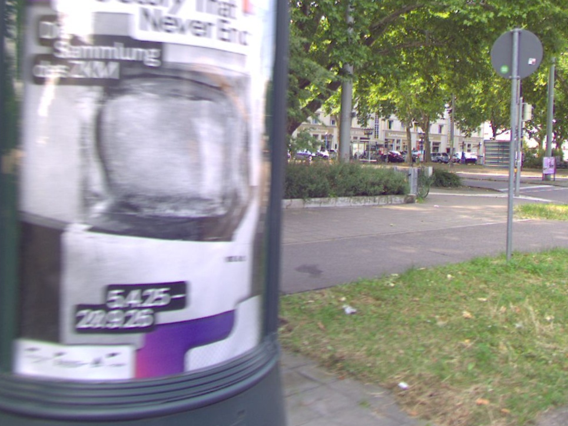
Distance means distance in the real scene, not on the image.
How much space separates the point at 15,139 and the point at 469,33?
1157 inches

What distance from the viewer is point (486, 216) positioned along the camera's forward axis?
489 inches

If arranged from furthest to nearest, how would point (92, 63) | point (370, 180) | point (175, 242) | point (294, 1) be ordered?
point (370, 180), point (175, 242), point (294, 1), point (92, 63)

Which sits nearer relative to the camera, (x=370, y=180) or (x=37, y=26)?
(x=37, y=26)

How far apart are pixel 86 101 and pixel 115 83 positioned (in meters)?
0.13

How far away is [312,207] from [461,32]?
20747mm

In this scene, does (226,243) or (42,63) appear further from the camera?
(226,243)

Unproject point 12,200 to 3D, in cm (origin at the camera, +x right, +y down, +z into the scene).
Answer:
(-107, -5, 226)

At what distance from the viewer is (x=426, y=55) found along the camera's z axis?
32.7 m

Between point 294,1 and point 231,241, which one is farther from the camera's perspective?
point 231,241

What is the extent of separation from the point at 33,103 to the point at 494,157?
2235 inches

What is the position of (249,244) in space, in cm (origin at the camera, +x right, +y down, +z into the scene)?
(-46, 39, 764)

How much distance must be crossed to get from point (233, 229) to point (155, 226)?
45.3 inches

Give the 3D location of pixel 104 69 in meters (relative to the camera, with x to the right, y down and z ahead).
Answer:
(-0.68, -0.52, 2.14)

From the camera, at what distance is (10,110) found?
7.24ft

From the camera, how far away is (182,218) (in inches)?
376

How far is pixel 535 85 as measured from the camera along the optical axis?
5516 cm

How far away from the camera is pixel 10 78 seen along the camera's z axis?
2.16m

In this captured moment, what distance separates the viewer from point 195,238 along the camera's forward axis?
7890 millimetres

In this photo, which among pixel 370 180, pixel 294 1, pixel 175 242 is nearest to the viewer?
pixel 294 1

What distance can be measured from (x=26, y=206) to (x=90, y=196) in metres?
0.27

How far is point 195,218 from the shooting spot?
967 cm

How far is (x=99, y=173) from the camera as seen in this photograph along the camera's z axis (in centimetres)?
220
